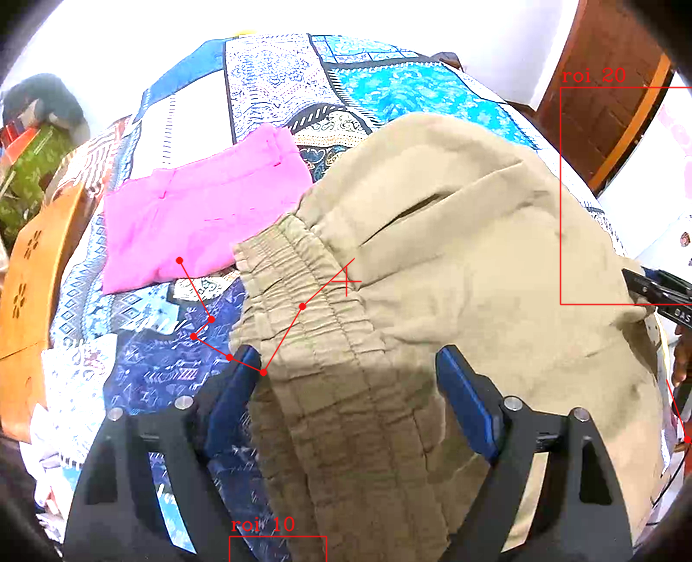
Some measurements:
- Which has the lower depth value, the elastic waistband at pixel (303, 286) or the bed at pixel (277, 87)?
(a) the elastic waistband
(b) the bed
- a
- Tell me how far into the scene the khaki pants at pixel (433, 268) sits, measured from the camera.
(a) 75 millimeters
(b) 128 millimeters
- b
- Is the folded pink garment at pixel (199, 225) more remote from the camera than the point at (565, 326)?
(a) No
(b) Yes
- b
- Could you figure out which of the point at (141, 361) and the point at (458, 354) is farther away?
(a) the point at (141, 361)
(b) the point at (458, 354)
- a
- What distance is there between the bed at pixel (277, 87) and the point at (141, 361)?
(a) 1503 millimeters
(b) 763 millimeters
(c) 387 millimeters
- c
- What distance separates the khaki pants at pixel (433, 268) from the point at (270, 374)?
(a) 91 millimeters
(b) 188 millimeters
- a
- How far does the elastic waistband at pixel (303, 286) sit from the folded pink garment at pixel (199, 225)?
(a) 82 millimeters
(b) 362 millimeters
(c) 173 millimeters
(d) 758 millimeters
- c
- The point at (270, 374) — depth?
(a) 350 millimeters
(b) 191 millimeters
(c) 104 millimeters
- c
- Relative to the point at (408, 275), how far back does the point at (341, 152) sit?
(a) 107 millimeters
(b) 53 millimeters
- a
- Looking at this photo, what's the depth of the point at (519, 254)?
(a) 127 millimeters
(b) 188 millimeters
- a
